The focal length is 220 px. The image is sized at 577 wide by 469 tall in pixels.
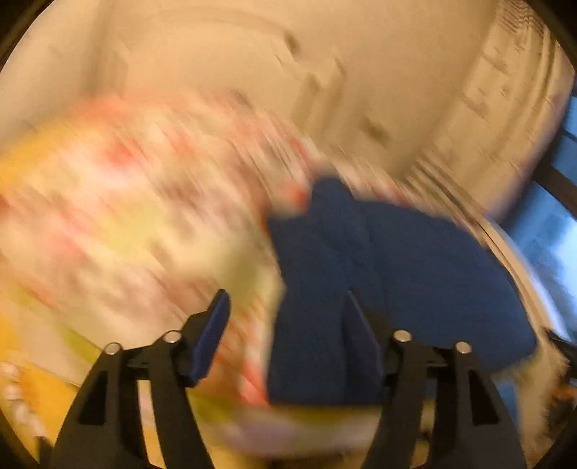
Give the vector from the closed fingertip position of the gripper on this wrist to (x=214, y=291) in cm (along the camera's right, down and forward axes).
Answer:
(-5.8, 0.8, 3.7)

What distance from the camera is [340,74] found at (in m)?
0.98

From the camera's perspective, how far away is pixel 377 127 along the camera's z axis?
115.0 cm

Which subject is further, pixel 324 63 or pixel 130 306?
pixel 324 63

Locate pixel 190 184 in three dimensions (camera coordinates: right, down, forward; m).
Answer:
(-0.109, -0.060, 0.227)

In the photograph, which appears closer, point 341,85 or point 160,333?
point 160,333

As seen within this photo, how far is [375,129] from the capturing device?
3.804ft

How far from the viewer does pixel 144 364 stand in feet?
0.20

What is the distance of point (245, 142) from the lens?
1.151 ft

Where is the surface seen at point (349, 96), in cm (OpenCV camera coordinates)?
(35.6, -80.9, 105.9)

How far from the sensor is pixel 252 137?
0.38 m

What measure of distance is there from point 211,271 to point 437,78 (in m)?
1.56

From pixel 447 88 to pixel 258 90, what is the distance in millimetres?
1184

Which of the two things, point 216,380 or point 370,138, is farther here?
point 370,138

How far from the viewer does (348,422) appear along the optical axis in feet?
0.37

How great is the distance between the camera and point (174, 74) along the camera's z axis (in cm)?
97.3

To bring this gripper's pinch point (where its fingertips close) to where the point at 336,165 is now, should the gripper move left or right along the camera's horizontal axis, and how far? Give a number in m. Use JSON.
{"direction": "right", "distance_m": 0.128}

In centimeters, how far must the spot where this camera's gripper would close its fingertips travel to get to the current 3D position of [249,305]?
6.4

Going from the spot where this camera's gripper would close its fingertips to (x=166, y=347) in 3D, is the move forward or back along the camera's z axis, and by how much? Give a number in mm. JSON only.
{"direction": "back", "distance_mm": 65}

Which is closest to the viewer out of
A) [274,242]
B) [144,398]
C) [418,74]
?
[144,398]

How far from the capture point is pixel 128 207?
177 millimetres

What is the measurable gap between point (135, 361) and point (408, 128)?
151.0 cm

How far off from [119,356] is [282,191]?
0.32 metres

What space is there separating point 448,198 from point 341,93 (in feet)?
2.67

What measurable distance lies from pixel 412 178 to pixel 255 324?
123.9 cm

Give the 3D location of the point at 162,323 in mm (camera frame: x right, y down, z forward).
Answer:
(-87, 59, 129)

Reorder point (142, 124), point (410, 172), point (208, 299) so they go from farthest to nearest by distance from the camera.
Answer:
point (410, 172) → point (142, 124) → point (208, 299)
